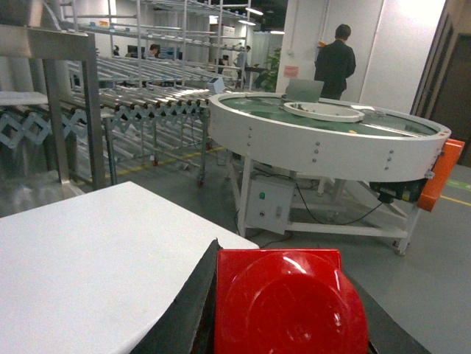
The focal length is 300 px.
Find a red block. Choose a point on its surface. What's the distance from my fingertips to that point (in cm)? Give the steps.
Where the fingertips would meet: at (265, 250), depth ≈ 10.1 cm
Red block: at (291, 304), depth ≈ 6.2 cm
Ahead = object depth − fingertip depth = 6.2 − 10.1 = -3.9 cm
Right of the fingertips ≈ 0.2 cm
Down from the fingertips ≈ 0.2 cm
Distance = √(ahead² + right² + down²) = √((-3.9)² + 0.2² + 0.2²) = 3.9 cm
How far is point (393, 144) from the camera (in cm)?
150.4
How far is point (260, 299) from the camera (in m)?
0.06
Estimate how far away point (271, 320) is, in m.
0.06
